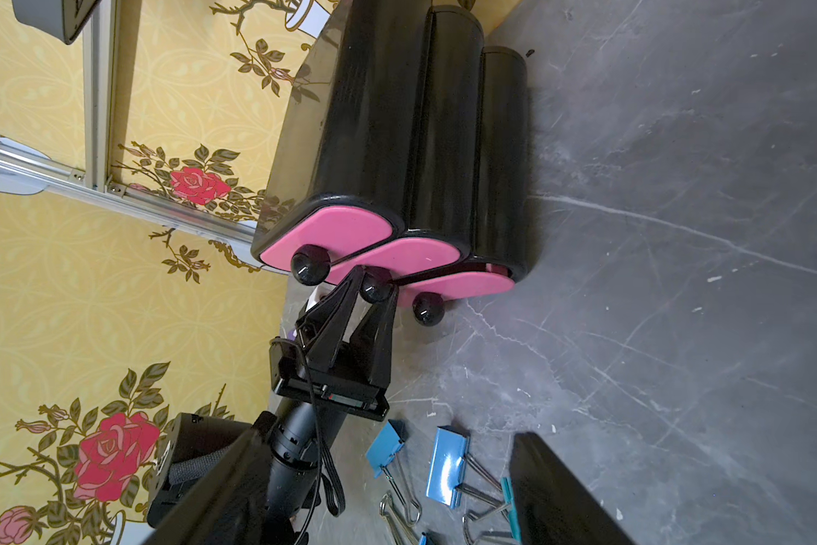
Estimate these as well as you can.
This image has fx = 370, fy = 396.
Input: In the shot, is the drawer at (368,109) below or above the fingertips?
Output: above
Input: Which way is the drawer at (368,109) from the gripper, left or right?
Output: left
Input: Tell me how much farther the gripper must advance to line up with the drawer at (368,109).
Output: approx. 0.184 m
